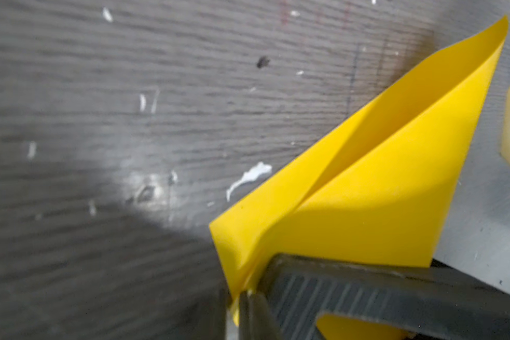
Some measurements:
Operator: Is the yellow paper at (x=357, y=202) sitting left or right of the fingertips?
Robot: Right.
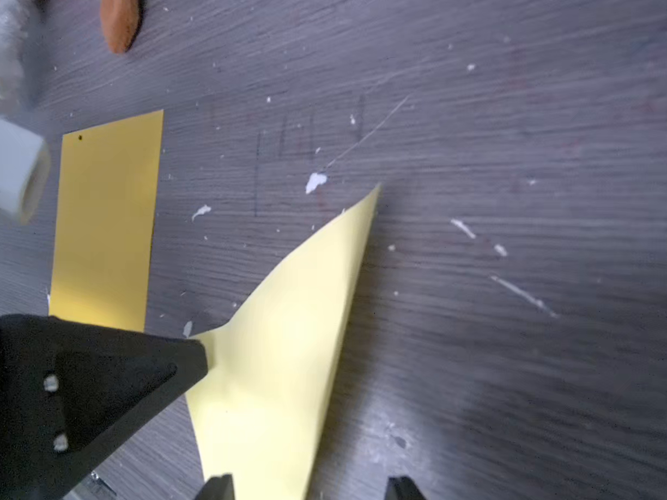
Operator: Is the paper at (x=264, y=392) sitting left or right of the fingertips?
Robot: Left.
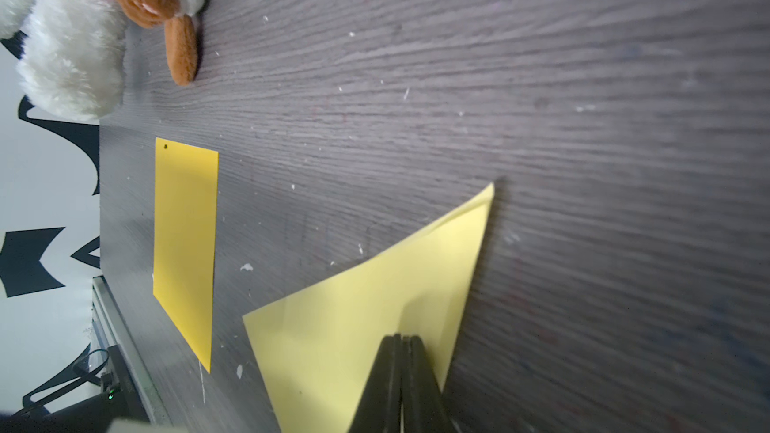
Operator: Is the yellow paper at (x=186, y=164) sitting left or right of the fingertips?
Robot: Left.
